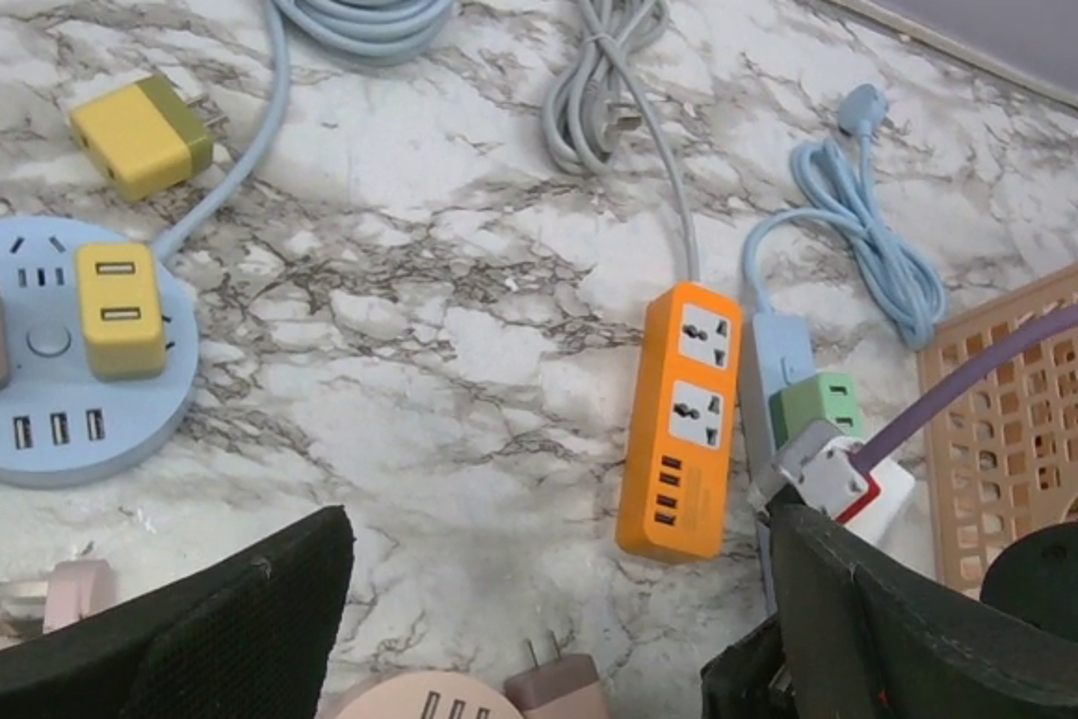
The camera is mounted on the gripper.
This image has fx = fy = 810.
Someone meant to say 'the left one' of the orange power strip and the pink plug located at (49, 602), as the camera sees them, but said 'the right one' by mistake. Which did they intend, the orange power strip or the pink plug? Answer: the pink plug
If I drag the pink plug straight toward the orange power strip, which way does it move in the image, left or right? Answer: right
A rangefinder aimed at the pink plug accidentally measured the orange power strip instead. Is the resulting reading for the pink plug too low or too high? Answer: too high
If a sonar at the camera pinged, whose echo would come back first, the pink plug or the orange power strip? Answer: the pink plug
